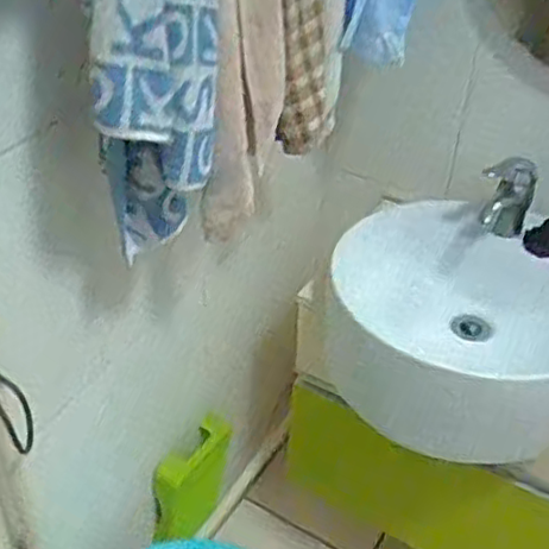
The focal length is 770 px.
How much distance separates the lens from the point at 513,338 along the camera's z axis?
1.275 meters

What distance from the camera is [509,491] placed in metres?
1.382

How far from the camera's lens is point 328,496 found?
5.094 ft

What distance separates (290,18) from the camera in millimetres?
844

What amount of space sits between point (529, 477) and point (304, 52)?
74.9 cm

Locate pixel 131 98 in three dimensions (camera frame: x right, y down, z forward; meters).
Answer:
(-0.122, -0.151, 0.649)

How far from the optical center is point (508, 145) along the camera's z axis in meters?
1.408

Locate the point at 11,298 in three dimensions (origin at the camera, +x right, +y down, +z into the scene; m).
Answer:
(-0.432, 0.040, 1.229)

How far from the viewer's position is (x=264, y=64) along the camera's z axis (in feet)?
2.783

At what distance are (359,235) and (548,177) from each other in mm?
346

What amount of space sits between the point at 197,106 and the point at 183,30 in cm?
7.9

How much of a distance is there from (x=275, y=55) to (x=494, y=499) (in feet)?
3.013

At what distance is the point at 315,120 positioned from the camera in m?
0.936

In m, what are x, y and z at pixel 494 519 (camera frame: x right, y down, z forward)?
(0.384, 0.433, 1.426)

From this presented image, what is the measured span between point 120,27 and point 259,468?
3.624 ft

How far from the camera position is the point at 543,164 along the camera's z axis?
1.364 meters

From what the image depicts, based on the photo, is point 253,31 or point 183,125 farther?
point 253,31

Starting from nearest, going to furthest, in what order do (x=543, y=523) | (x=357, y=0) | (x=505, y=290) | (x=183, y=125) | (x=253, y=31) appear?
(x=183, y=125), (x=253, y=31), (x=357, y=0), (x=505, y=290), (x=543, y=523)

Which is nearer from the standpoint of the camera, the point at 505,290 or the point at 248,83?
the point at 248,83

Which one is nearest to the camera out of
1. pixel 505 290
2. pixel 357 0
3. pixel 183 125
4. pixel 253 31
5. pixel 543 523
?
pixel 183 125

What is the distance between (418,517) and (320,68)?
3.071 feet

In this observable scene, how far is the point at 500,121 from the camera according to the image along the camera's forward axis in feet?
4.316

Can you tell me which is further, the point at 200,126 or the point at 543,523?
the point at 543,523
